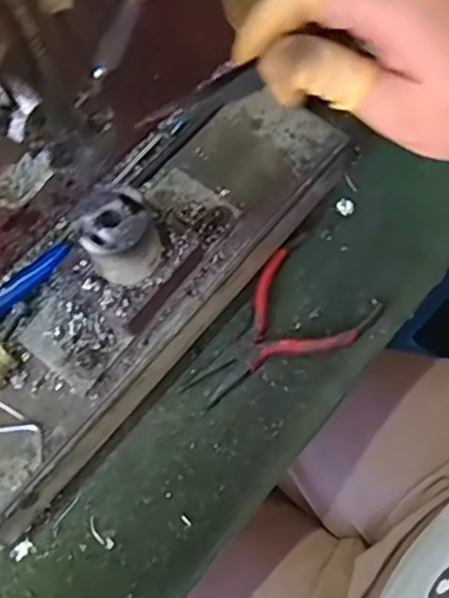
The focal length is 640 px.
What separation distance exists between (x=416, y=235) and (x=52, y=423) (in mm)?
244

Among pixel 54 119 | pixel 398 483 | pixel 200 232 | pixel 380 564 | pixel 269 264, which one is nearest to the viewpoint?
pixel 54 119

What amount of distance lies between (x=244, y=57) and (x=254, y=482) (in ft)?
0.733

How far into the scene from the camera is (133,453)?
1.203 ft

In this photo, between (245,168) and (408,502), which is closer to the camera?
(245,168)

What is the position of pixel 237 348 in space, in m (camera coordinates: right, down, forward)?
(0.007, 0.029, 0.375)

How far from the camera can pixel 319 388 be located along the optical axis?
37.3 cm

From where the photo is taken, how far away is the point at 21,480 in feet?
1.033

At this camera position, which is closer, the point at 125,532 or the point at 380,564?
the point at 125,532

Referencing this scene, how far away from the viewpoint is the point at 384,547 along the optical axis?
0.478 meters

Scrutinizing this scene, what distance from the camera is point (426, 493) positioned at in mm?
483

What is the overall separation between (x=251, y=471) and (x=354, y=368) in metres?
0.086

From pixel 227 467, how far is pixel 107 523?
75 mm

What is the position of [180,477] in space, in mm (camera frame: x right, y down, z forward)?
(-25, 102, 360)

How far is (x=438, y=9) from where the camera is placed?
0.248 meters

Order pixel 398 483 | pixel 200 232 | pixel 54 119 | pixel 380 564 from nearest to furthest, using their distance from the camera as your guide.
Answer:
pixel 54 119
pixel 200 232
pixel 380 564
pixel 398 483

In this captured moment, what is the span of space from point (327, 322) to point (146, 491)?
147 millimetres

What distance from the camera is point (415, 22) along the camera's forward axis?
244 mm

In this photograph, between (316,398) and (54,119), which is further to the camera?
(316,398)

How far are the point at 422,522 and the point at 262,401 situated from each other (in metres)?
0.191

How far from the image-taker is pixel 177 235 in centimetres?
32.6

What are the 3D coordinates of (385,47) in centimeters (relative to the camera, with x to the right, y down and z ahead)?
(6.1, -9.5, 25.1)

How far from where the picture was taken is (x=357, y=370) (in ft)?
1.247
